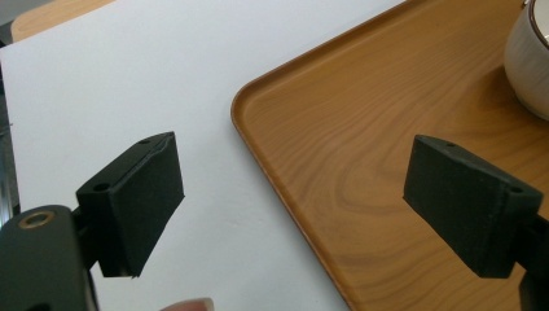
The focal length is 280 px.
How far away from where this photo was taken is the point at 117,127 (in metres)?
0.26

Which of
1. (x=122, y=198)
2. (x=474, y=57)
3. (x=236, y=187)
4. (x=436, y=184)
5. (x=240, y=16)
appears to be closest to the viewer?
(x=122, y=198)

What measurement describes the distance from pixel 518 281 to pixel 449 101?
0.444 ft

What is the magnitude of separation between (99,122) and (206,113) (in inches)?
4.11

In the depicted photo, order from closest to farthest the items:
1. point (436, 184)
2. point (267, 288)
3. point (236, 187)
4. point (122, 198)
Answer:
point (122, 198), point (436, 184), point (267, 288), point (236, 187)

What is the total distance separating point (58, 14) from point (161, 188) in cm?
43.2

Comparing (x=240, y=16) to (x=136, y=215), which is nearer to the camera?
(x=136, y=215)

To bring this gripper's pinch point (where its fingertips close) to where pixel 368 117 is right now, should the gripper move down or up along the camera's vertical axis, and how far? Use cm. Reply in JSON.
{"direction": "up", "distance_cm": 3.4}

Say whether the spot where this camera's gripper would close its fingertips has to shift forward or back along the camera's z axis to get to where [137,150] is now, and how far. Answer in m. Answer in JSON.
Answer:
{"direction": "back", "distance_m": 0.025}

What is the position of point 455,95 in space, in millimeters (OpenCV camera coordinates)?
(150, -50, 232)

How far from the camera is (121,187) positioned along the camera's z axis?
0.07 metres

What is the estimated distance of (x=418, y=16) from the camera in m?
0.28

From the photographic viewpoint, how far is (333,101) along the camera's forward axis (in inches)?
9.53

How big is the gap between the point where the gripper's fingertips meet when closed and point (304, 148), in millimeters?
115

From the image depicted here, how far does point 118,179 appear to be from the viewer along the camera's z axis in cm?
7.1

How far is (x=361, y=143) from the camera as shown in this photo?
0.727 ft

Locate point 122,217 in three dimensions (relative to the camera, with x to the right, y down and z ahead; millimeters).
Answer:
(-38, 15, 70)

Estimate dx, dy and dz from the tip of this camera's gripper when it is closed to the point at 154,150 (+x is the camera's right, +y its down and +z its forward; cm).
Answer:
(-4.7, -0.3, -2.4)

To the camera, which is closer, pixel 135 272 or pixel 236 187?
pixel 135 272

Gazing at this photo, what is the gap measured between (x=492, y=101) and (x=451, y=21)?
0.317 ft

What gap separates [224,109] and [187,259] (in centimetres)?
12.9

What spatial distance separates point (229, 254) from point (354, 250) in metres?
0.09

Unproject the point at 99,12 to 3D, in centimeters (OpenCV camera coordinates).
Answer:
(-21.3, -17.4, 33.8)

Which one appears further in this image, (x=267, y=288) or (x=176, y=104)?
(x=176, y=104)

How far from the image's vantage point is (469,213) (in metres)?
0.08

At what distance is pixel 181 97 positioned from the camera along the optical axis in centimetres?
26.5

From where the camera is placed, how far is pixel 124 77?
0.28 meters
